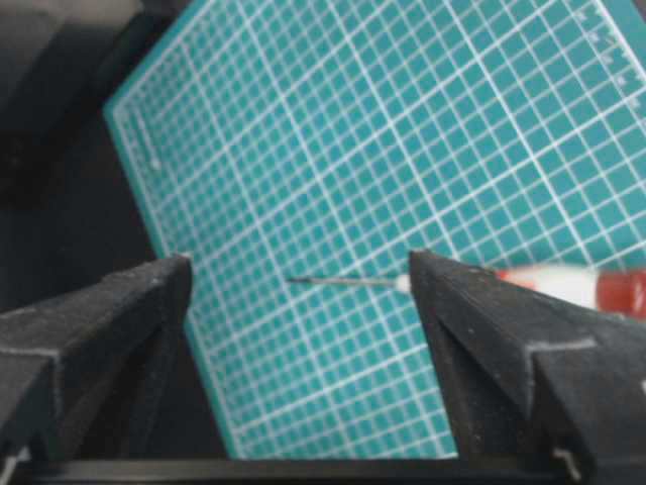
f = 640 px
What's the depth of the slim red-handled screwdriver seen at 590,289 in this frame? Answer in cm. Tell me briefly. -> The slim red-handled screwdriver seen at 590,289 has a depth from the camera of 23.9cm.
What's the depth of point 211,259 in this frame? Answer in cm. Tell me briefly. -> Point 211,259 has a depth from the camera of 39.0cm.
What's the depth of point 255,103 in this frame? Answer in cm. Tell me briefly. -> Point 255,103 has a depth from the camera of 36.1cm.
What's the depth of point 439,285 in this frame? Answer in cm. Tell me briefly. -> Point 439,285 has a depth from the camera of 13.1cm.
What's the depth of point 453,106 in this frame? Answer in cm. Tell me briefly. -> Point 453,106 has a depth from the camera of 28.6cm.
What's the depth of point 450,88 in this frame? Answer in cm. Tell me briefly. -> Point 450,88 has a depth from the camera of 28.6cm.
